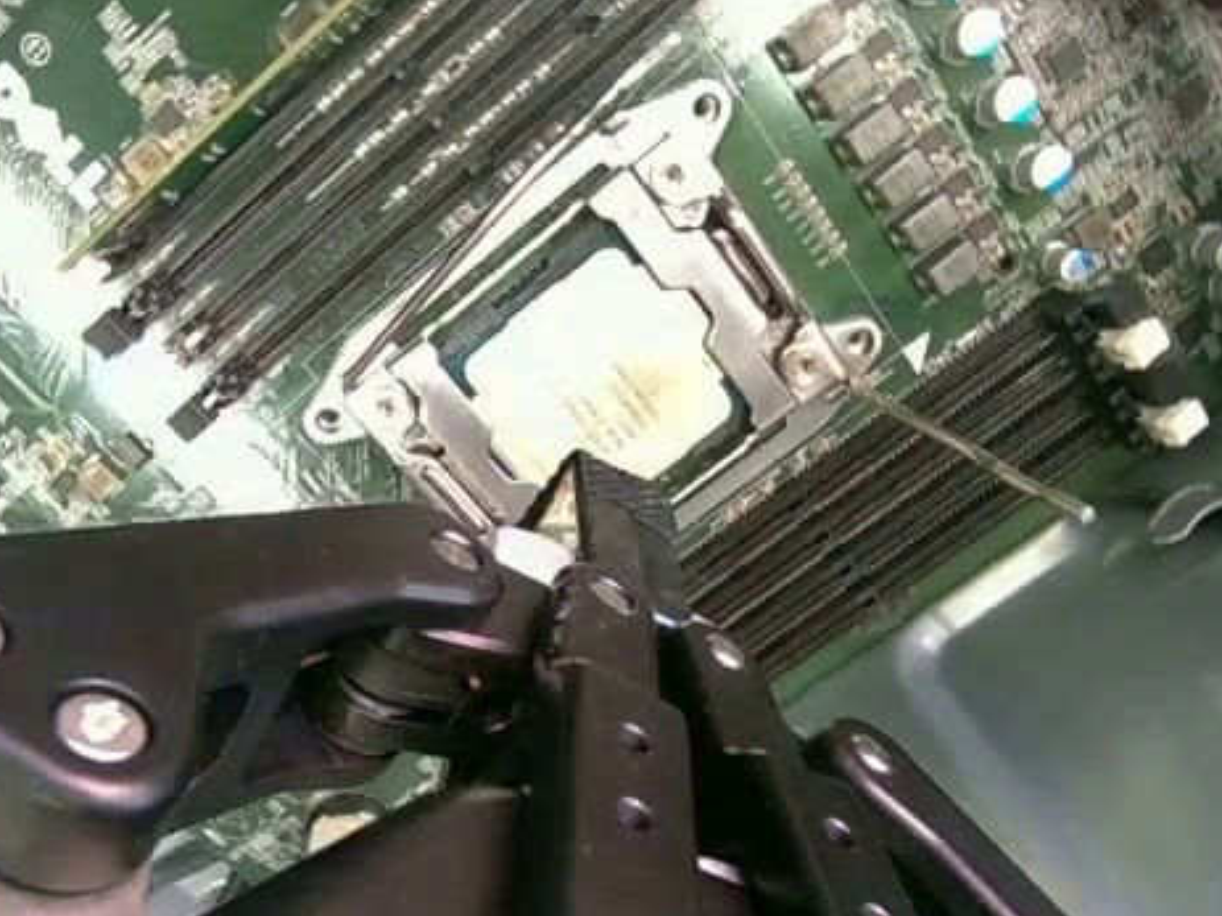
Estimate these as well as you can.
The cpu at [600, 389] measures 4.8 cm across.
